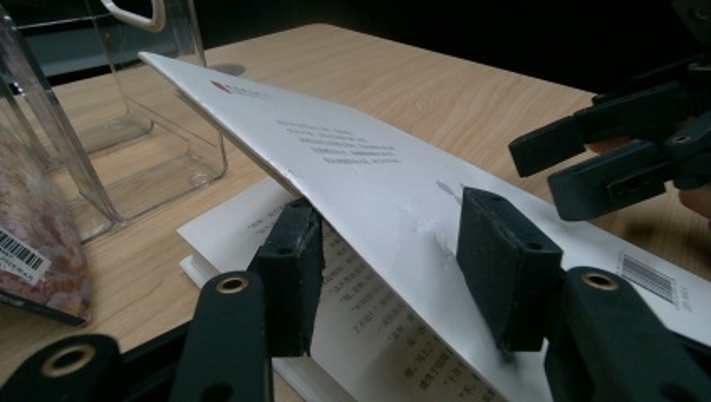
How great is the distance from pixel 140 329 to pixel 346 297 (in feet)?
0.328

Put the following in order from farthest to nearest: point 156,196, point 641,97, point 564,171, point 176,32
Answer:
point 156,196 > point 176,32 > point 641,97 > point 564,171

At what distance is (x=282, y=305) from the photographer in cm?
7.2

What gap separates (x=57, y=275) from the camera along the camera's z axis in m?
0.164

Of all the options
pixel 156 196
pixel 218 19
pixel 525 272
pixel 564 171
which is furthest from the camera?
pixel 218 19

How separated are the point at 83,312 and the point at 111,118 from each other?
23.2 centimetres

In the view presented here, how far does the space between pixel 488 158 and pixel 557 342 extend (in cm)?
25.3

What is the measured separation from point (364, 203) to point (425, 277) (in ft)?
0.082

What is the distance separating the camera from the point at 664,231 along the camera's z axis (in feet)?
0.790

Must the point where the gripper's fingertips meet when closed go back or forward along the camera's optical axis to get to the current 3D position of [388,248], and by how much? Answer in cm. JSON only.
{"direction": "back", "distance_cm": 2.6}

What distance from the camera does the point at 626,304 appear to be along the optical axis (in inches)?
2.25

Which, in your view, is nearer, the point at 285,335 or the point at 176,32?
the point at 285,335

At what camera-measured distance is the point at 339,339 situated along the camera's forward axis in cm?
15.0

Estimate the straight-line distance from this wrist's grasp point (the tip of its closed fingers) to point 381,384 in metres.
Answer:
0.069

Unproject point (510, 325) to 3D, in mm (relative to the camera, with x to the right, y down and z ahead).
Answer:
(31, 25, 72)

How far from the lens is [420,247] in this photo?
9.5 cm

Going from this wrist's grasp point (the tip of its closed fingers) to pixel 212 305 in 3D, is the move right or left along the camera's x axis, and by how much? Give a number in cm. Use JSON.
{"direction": "left", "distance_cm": 3.4}

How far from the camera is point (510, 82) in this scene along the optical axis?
0.435 meters

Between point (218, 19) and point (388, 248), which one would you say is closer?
point (388, 248)

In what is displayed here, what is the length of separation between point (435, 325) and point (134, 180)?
10.01 inches

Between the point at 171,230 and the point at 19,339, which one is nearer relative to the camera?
the point at 19,339

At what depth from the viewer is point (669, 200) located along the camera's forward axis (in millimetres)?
269

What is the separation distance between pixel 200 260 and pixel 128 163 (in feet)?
0.454

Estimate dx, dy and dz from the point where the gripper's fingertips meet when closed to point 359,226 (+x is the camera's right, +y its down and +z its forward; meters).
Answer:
(-0.010, -0.001, -0.026)

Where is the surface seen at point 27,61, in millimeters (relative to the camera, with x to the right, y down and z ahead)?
(-141, -61, 155)

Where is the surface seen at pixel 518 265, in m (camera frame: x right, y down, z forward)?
(0.030, 0.012, 0.067)

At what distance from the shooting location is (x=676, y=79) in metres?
0.194
